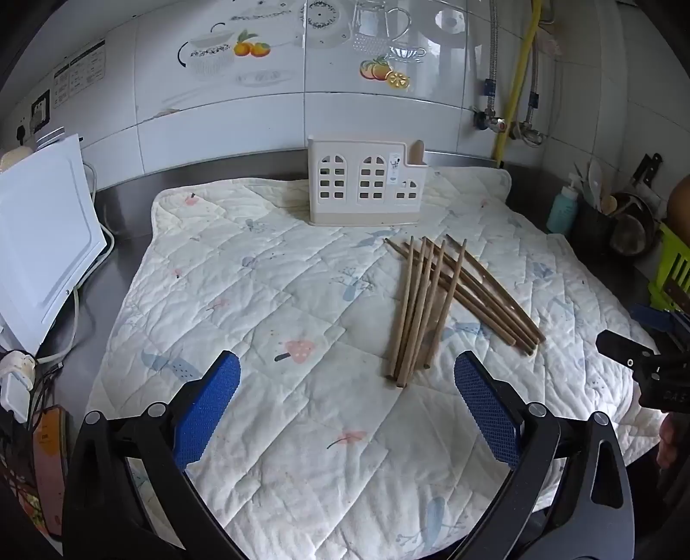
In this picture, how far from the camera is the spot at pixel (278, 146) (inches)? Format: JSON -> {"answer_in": 17.0}
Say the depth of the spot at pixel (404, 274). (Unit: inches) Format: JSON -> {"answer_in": 12.9}
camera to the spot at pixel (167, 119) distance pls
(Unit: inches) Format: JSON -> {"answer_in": 13.2}
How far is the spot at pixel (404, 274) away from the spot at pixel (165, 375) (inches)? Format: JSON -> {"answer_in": 11.5}
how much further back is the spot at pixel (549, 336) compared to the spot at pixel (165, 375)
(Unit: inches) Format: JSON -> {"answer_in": 2.0}
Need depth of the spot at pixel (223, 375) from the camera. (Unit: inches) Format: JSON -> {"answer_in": 3.6}
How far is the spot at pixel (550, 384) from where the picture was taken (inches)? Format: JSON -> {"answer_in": 7.5}
